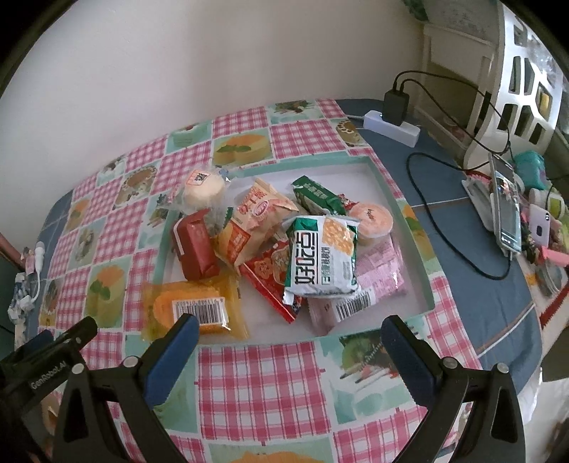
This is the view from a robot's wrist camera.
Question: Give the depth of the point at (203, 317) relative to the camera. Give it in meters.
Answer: 0.184 meters

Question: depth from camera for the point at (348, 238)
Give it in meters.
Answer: 0.173 meters

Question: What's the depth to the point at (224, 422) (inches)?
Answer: 6.1 inches

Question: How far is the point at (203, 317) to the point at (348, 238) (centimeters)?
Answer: 14.5 centimeters

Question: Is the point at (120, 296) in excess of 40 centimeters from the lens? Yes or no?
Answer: no

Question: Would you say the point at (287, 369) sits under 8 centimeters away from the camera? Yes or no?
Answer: no

